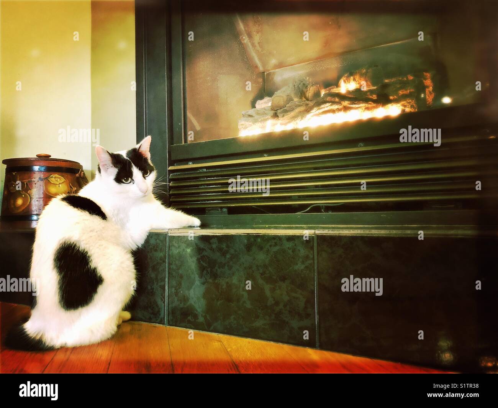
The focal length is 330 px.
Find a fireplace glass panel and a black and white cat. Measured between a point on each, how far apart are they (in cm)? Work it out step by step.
Fireplace glass panel: at (326, 69), depth ≈ 79.2 cm
Black and white cat: at (94, 252), depth ≈ 56.7 cm
Offset in the image plane ≈ 61.5 cm
Depth offset = 79.2 − 56.7 = 22.5 cm
Total distance = √(offset in the image plane² + depth offset²) = √(61.5² + 22.5²) = 65.5 cm
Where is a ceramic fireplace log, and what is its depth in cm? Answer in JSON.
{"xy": [295, 93], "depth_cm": 74.8}
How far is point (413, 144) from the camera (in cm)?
57.0
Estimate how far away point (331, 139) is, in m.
0.63
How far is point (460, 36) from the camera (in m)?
0.67
